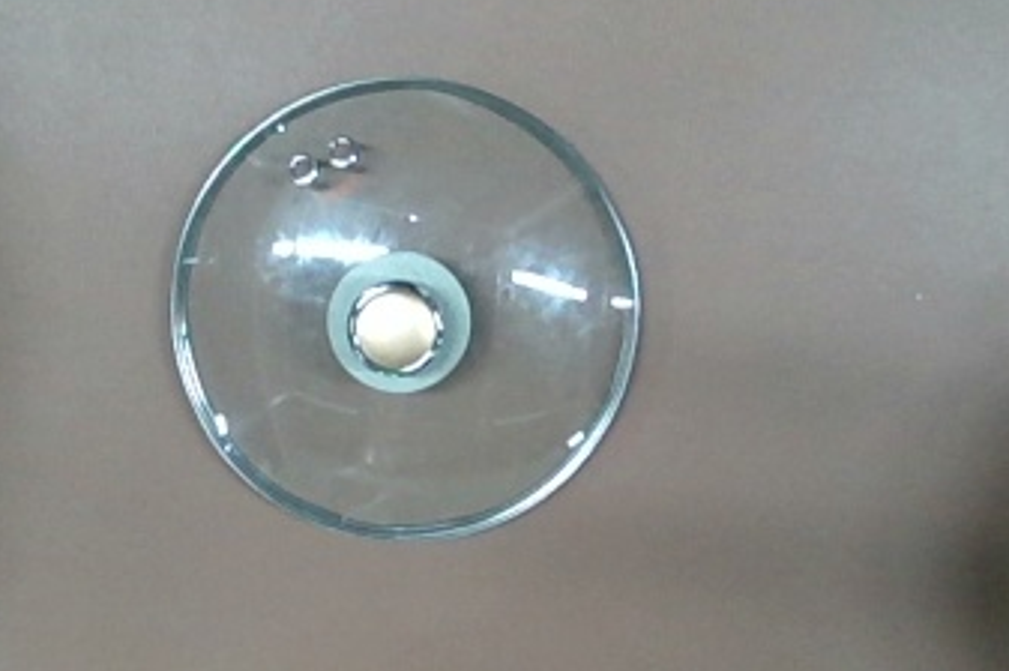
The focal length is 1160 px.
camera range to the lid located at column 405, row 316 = 54.8 centimeters
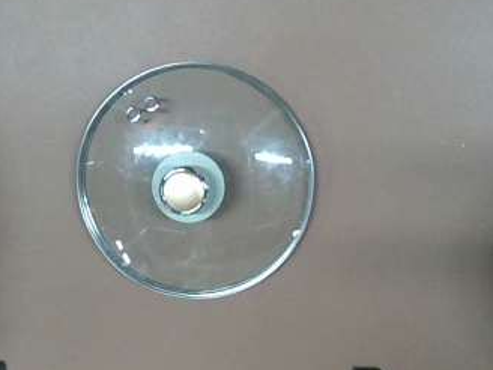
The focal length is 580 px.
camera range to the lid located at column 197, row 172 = 54.7 centimeters
